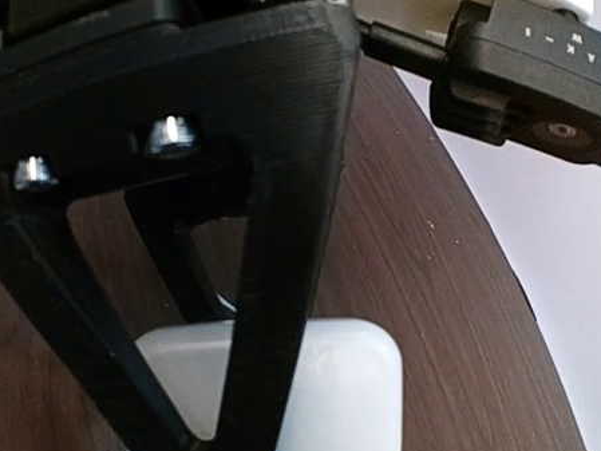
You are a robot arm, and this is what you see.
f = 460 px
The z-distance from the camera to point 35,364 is 19.9 cm.
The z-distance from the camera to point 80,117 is 5.2 cm.
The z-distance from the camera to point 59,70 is 5.1 cm.
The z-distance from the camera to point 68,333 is 6.1 cm.
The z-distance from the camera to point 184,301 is 13.1 cm.
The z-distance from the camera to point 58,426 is 18.8 cm.
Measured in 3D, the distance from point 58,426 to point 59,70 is 20.4 cm.
